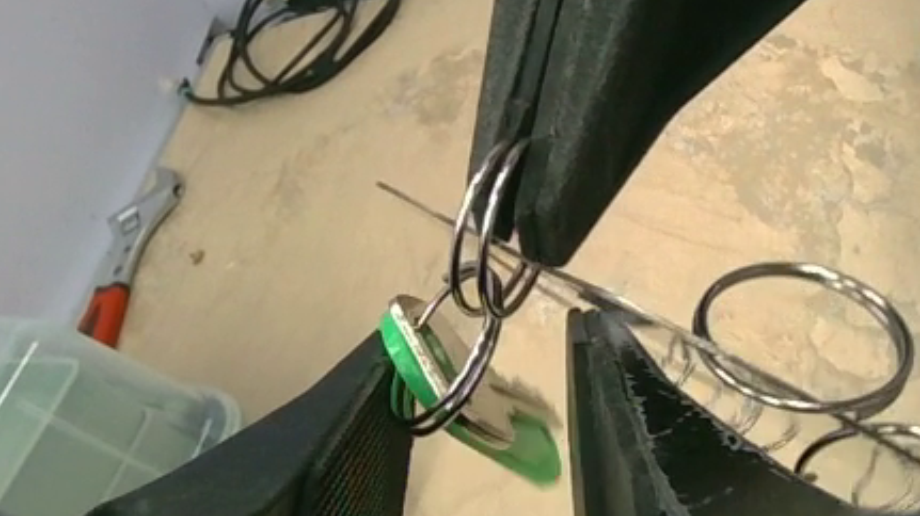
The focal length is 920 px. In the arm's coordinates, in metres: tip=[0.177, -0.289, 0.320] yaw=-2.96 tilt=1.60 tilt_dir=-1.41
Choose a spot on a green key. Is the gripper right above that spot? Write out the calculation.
Green key: at (434, 348)
Spot straight below the gripper: below the image
Offset right in the image: about -0.002 m
Offset up in the image: about -0.014 m (as if seen from straight overhead; perspective puts the point's pixel above the landing spot)
Image right, in the arm's axes = (cos(yaw), sin(yaw)) = (cos(-2.96), sin(-2.96)) = (-0.984, -0.181)
Image up, in the arm's axes = (-sin(yaw), cos(yaw)) = (0.181, -0.984)
Move = offset right * image right + offset up * image up = -0.002 * (-0.984, -0.181) + (-0.014) * (0.181, -0.984) = (-0.001, 0.014) m
Target = tip + move = (0.177, -0.289) + (-0.001, 0.014) = (0.176, -0.275) m
Distance to move = sqrt((-0.001)^2 + 0.014^2) = 0.014 m
Lined up (within 0.02 m)? 0.014 < 0.02, so yes
